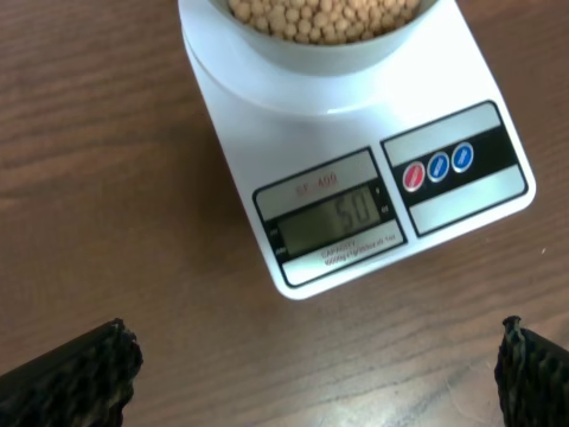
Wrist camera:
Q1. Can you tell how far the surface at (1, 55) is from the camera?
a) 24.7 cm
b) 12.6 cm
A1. a)

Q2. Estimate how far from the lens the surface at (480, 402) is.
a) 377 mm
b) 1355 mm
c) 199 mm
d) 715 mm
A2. c)

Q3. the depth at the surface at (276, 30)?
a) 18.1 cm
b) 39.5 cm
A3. a)

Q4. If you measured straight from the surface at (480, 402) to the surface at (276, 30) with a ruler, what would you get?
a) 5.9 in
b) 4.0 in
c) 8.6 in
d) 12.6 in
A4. c)

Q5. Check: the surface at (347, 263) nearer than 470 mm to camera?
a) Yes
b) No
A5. a)

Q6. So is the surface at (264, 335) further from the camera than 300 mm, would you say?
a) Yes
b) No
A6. b)

